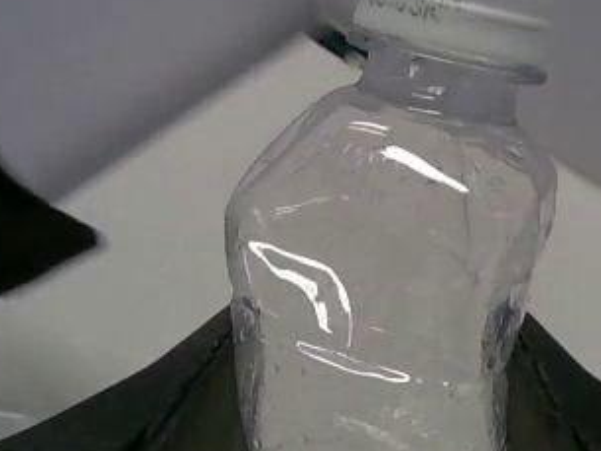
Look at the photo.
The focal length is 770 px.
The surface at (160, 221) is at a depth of 835 mm.
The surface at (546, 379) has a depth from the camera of 98 mm.
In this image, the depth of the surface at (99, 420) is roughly 92 mm.
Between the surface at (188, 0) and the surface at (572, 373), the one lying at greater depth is the surface at (188, 0).
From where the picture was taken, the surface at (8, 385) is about 744 mm away.
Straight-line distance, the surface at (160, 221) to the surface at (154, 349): 157 mm.
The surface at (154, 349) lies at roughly 732 mm from the camera.
